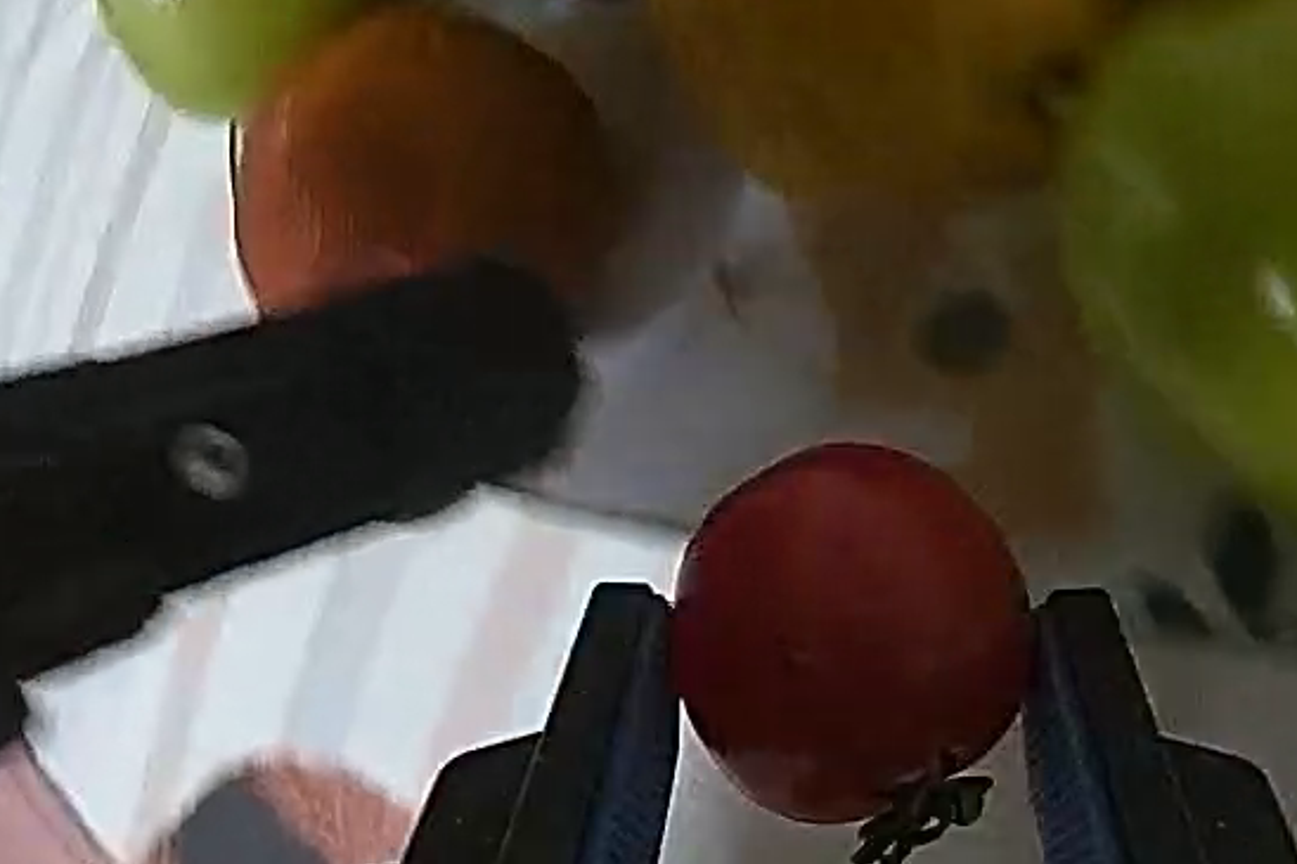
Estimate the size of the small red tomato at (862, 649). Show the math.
Actual size ≈ 3.1 cm
Edges: (717, 504), (976, 763)
Apparent size = sqrt((976 - 717)^2 + (763 - 504)^2) = 366 px
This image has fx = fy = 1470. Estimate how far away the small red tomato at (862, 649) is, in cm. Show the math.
Depth = focal length * actual size / apparent size = 1470 * 3.1 / 366 = 12.5 cm
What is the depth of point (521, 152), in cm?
19.4
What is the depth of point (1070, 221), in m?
0.142
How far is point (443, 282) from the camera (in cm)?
12.2
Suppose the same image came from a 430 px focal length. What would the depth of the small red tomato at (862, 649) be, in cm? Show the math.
Depth = focal length * actual size / apparent size = 430 * 3.1 / 366 = 3.6 cm
